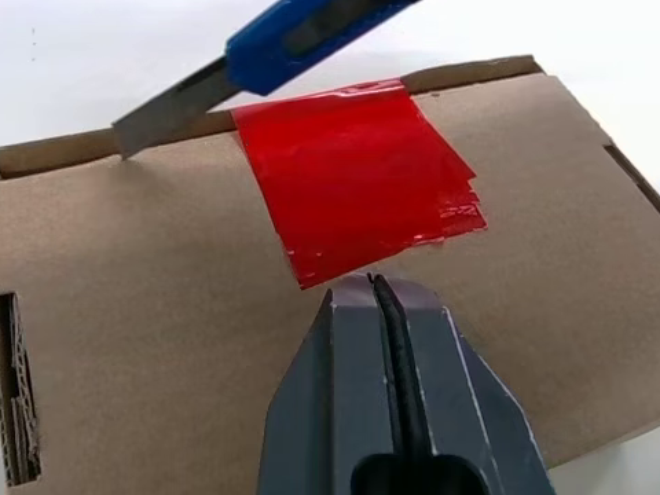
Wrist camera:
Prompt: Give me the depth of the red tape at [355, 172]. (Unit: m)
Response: 0.135 meters

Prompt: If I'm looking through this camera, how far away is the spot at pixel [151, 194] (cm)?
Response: 12.2 centimeters

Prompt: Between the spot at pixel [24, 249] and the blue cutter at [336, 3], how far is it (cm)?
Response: 7.9 centimeters

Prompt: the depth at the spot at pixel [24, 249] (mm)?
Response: 110 millimeters

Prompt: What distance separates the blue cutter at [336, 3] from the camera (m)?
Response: 0.102 meters

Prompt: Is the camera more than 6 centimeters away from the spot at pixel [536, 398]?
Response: yes

